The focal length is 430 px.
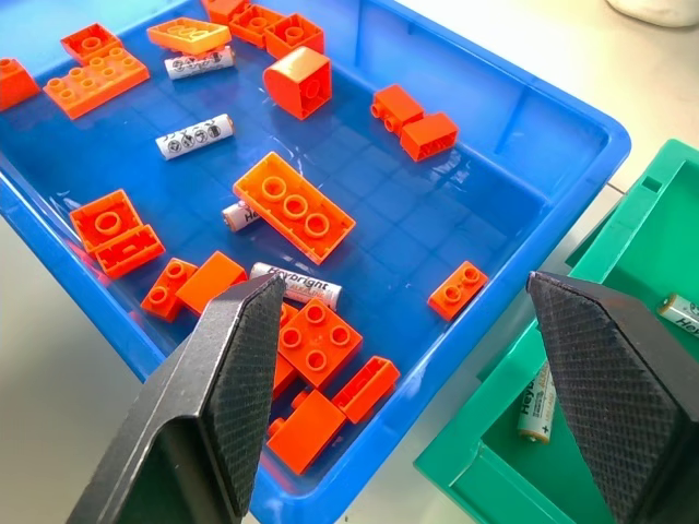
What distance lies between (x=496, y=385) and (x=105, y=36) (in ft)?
1.12

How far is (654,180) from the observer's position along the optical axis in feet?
0.60

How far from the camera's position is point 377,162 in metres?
0.27

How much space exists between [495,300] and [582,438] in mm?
89

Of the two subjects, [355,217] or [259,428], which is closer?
[259,428]

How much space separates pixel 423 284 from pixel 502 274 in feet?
0.20

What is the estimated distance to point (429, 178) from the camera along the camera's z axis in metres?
0.26

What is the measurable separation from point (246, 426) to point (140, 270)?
0.18m

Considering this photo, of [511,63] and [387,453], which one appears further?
[511,63]

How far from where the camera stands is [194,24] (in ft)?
0.99

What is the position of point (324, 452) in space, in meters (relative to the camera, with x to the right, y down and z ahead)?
(-0.008, 0.076, 0.171)

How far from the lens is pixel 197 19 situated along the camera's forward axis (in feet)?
1.08

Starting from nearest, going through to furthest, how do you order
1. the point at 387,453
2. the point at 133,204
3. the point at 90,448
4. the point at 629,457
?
the point at 629,457 → the point at 387,453 → the point at 90,448 → the point at 133,204

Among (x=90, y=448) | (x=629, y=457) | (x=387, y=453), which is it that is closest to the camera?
(x=629, y=457)

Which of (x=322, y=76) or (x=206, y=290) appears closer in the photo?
(x=206, y=290)

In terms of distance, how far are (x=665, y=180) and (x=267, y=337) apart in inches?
7.30

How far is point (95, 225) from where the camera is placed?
0.22 meters

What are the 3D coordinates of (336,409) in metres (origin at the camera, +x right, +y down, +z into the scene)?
(-0.003, 0.060, 0.175)

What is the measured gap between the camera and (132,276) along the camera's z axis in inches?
8.72

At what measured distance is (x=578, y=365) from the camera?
8.1cm

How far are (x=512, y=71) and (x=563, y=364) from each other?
0.19 meters

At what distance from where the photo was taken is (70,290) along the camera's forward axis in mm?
161

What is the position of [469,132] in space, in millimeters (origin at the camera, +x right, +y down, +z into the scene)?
(77, -80, 267)
